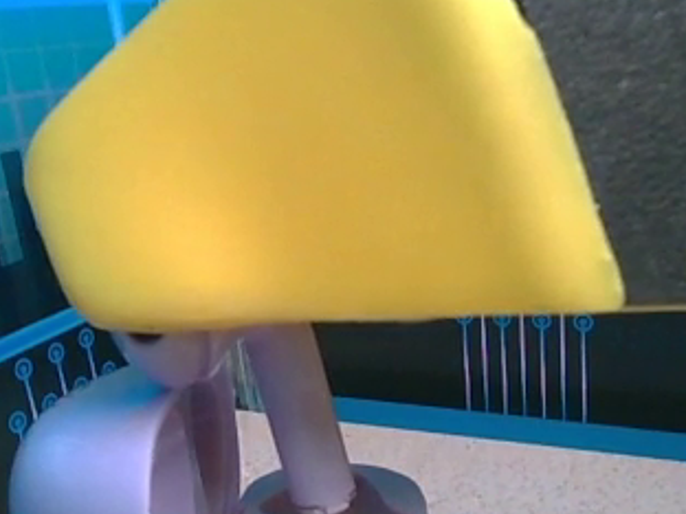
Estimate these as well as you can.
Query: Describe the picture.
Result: A large yellow piece fills the upper part of the view, with pale purple rounded parts below it, a speckled light surface, and dark walls with blue circuit-like patterns behind.
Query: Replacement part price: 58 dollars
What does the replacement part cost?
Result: 58 dollars
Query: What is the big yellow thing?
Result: It looks like a smooth, solid yellow piece with rounded corners, but I can't tell exactly what it is.
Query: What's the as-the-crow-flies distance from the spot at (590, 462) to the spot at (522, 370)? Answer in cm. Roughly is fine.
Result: Roughly 12 cm
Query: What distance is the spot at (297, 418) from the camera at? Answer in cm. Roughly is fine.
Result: Roughly 8 cm
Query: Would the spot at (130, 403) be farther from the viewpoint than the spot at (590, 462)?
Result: No
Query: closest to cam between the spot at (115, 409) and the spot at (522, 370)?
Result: The spot at (115, 409)
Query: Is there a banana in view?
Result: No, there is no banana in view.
